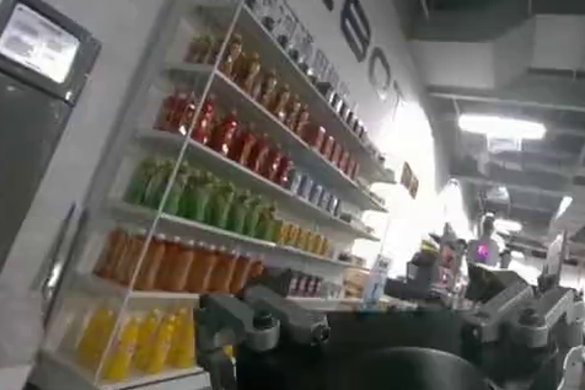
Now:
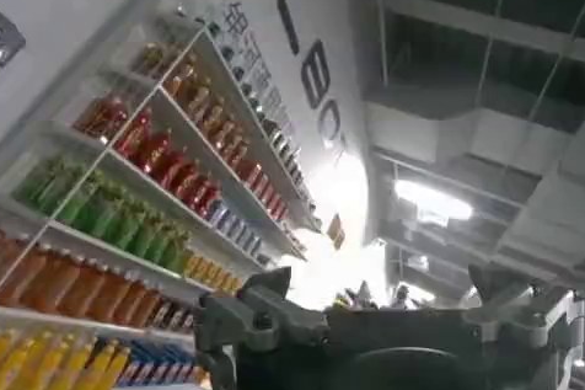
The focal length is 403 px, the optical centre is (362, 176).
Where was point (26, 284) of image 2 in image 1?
[155, 271]
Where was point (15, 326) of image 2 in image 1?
[157, 306]
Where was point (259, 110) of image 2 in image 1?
[311, 73]
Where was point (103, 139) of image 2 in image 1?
[182, 131]
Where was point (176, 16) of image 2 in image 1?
[213, 0]
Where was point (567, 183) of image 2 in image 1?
out of view
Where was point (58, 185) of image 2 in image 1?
[156, 181]
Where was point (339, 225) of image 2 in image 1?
[411, 173]
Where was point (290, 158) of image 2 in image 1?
[350, 115]
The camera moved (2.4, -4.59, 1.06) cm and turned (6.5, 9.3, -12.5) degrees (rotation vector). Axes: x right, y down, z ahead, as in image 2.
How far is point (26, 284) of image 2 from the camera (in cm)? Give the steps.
Same point in image 1: (155, 271)
Lens distortion: too large to triangulate
Depth by eye ~ 136.7 cm
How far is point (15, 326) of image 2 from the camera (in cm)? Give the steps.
Same point in image 1: (157, 306)
Lens distortion: too large to triangulate
Depth by eye ~ 142.2 cm
